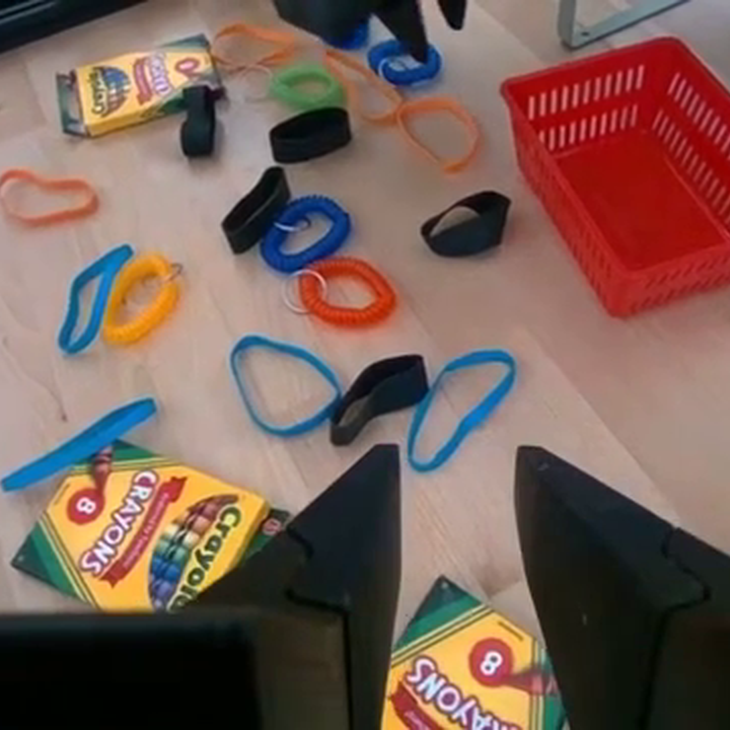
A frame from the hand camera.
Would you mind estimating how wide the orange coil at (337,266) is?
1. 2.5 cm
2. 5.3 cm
2

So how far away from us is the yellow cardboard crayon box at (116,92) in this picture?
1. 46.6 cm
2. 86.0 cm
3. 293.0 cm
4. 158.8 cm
1

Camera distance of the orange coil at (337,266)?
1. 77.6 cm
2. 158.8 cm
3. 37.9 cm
3

